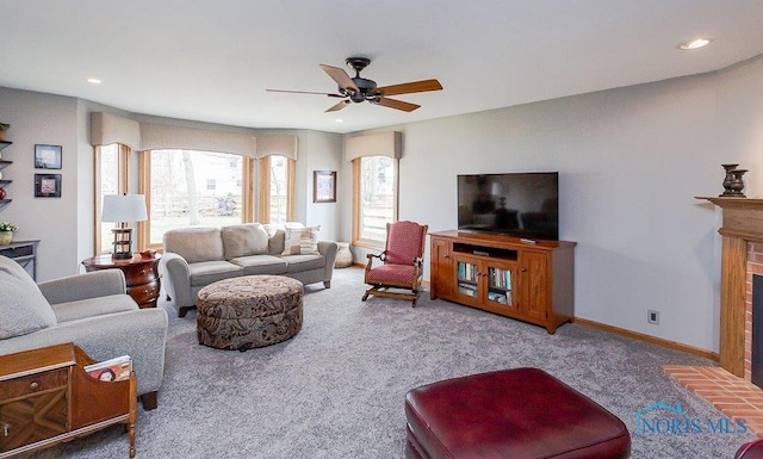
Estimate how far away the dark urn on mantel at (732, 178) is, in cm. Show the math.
Edge pixels: (734, 163), (734, 196)
Real span ≈ 24.0 cm
Apparent span = 196 - 163 = 33 px
Focal length ≈ 400 px
Depth = focal length × real span / apparent span = 400 × 24.0 / 33 = 290.9 cm
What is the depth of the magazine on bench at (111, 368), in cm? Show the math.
Edge pixels: (87, 373), (132, 361)
Real span ≈ 23.9 cm
Apparent span = √((132 - 87)² + (373 - 361)²) = 47 px
Depth = focal length × real span / apparent span = 400 × 23.9 / 47 = 203.4 cm
